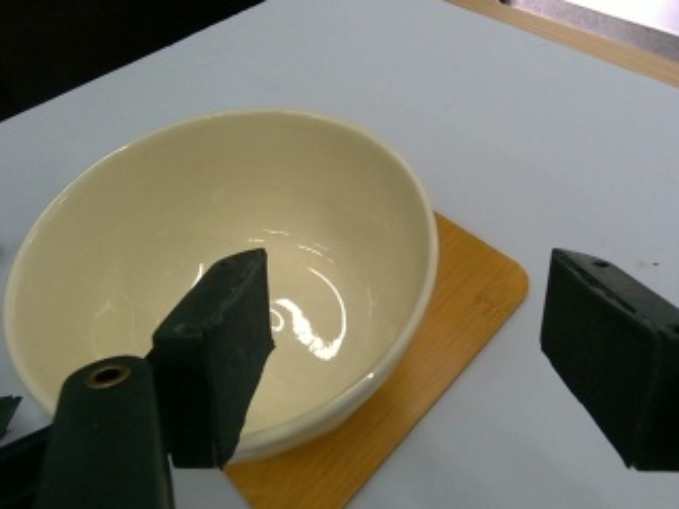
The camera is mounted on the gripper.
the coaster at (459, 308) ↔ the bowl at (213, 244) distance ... 10.8 cm
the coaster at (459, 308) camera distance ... 18.9 cm
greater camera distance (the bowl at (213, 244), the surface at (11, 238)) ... the surface at (11, 238)
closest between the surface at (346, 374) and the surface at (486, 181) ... the surface at (346, 374)
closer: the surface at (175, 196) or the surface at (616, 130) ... the surface at (175, 196)
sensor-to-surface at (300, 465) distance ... 15.8 cm
